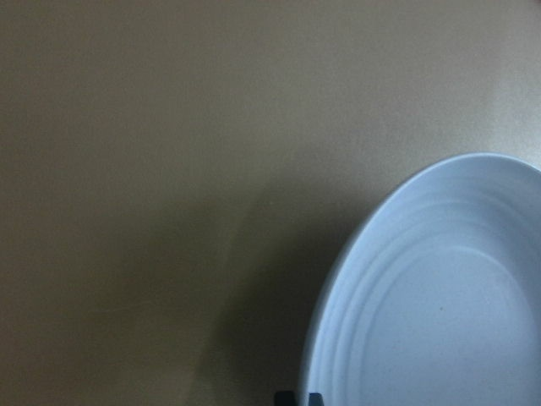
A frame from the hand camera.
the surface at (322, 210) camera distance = 0.199 m.
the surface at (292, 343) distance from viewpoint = 0.185 m.
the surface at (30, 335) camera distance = 0.141 m.
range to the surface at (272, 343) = 0.181 m.
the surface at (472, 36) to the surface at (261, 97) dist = 0.166 m.
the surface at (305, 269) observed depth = 0.191 m.
